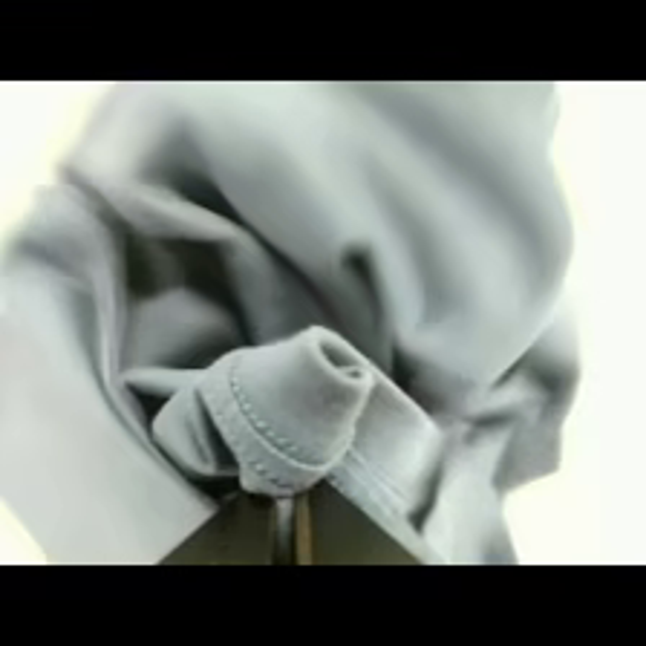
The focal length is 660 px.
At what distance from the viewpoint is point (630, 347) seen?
0.28m

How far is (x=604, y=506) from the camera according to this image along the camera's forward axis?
288 mm

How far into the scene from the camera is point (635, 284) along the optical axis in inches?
11.08

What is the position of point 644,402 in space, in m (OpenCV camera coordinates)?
(0.156, 0.019, 0.284)

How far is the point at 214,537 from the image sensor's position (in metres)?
0.14

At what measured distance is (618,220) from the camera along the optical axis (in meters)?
0.28

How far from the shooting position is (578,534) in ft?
0.95

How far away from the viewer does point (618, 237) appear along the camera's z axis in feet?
0.92

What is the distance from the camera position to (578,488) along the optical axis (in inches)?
11.35

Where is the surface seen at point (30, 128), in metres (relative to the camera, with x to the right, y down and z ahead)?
(-0.110, -0.101, 0.291)

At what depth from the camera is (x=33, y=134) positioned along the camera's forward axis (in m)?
0.29
